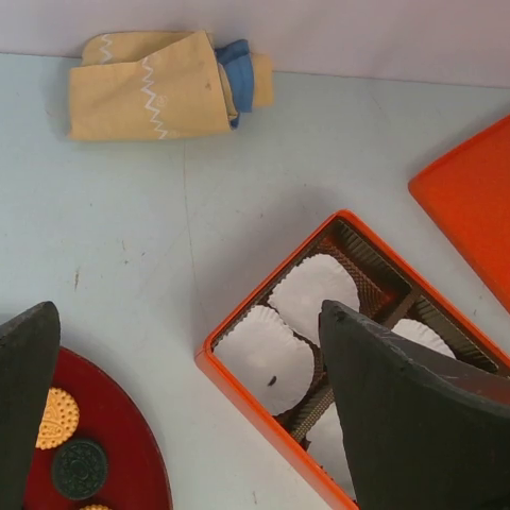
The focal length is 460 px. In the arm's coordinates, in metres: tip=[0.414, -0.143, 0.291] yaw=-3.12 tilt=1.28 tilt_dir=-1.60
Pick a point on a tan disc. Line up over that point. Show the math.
Tan disc: at (57, 427)
Going straight down, the gripper lands at: (143, 397)
Gap right in the picture ≈ -0.071 m
Gap up in the picture ≈ -0.025 m
Picture right, in the arm's axes = (cos(yaw), sin(yaw)) = (cos(-3.12), sin(-3.12)) = (-1.000, -0.022)
Picture up, in the arm's axes = (-sin(yaw), cos(yaw)) = (0.022, -1.000)
Move = gap right · picture right + gap up · picture up = -0.071 · (-1.000, -0.022) + (-0.025) · (0.022, -1.000) = (0.070, 0.027) m
New position = tip + move = (0.414, -0.143) + (0.070, 0.027) = (0.484, -0.116) m
Distance to move = √(0.070² + 0.027²) = 0.075 m
Lined up to begin with (within 0.02 m)? 0.075 ≥ 0.02, so no
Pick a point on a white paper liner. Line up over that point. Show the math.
White paper liner: at (318, 282)
Going straight down, the gripper lands at: (143, 397)
Gap right in the picture ≈ 0.165 m
Gap up in the picture ≈ 0.108 m
Picture right, in the arm's axes = (cos(yaw), sin(yaw)) = (cos(-3.12), sin(-3.12)) = (-1.000, -0.022)
Picture up, in the arm's axes = (-sin(yaw), cos(yaw)) = (0.022, -1.000)
Move = gap right · picture right + gap up · picture up = 0.165 · (-1.000, -0.022) + 0.108 · (0.022, -1.000) = (-0.163, -0.112) m
New position = tip + move = (0.414, -0.143) + (-0.163, -0.112) = (0.251, -0.255) m
Distance to move = √((-0.163)² + (-0.112)²) = 0.198 m
Lined up to begin with (within 0.02 m)? 0.198 ≥ 0.02, so no
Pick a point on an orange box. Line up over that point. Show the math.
Orange box: at (395, 292)
Going straight down, the gripper lands at: (143, 397)
Gap right in the picture ≈ 0.241 m
Gap up in the picture ≈ 0.098 m
Picture right, in the arm's axes = (cos(yaw), sin(yaw)) = (cos(-3.12), sin(-3.12)) = (-1.000, -0.022)
Picture up, in the arm's axes = (-sin(yaw), cos(yaw)) = (0.022, -1.000)
Move = gap right · picture right + gap up · picture up = 0.241 · (-1.000, -0.022) + 0.098 · (0.022, -1.000) = (-0.239, -0.103) m
New position = tip + move = (0.414, -0.143) + (-0.239, -0.103) = (0.175, -0.246) m
Distance to move = √((-0.239)² + (-0.103)²) = 0.260 m
Lined up to begin with (within 0.02 m)? 0.260 ≥ 0.02, so no
